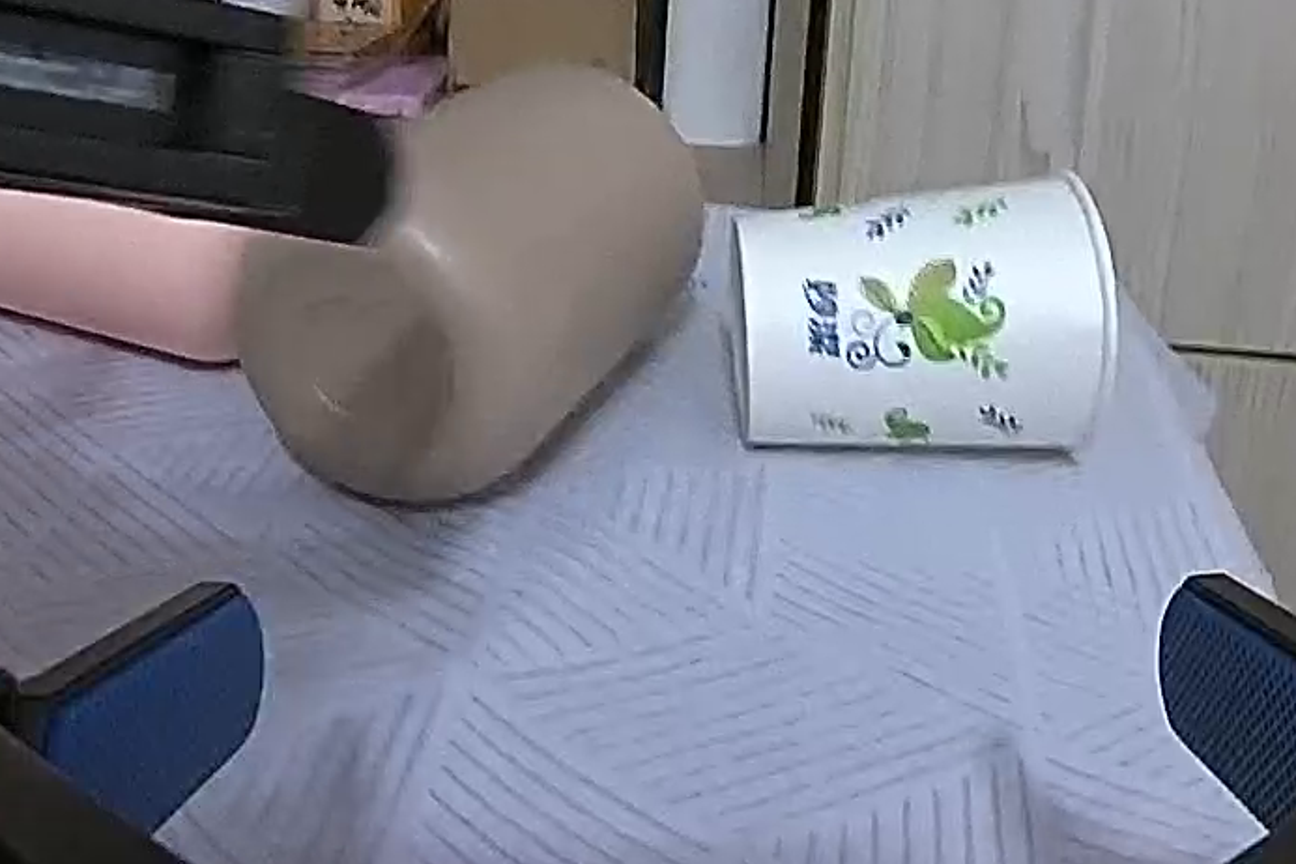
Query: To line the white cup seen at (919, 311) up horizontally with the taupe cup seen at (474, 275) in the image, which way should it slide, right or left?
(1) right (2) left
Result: (2) left
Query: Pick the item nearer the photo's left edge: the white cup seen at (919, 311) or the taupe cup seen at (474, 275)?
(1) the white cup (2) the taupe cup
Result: (2) the taupe cup
